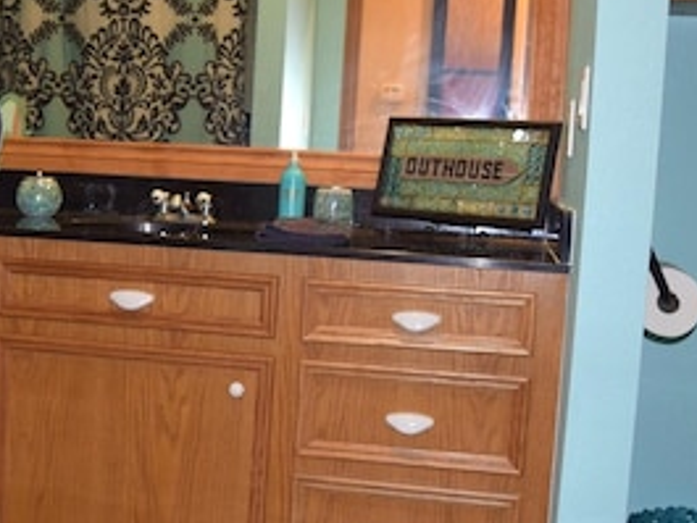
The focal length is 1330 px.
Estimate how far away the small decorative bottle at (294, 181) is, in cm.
325.8
